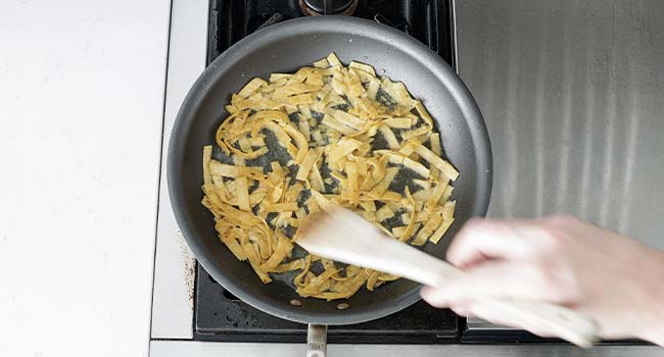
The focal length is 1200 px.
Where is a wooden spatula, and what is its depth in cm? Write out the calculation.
Pixel: (426, 270)
Edge pixels: (305, 223), (596, 338)
Apparent size = sqrt((596 - 305)^2 + (338 - 223)^2) = 313 px
Real size ≈ 26.4 cm
Distance = focal length * real size / apparent size = 1200 * 26.4 / 313 = 101.2 cm
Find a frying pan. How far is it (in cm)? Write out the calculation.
Pixel: (287, 59)
Edge pixels: (180, 224), (456, 74)
Apparent size = sqrt((456 - 180)^2 + (224 - 74)^2) = 314 px
Real size ≈ 32.2 cm
Distance = focal length * real size / apparent size = 1200 * 32.2 / 314 = 123.1 cm
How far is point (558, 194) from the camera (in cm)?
130.0
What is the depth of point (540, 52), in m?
1.354
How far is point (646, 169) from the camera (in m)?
1.315
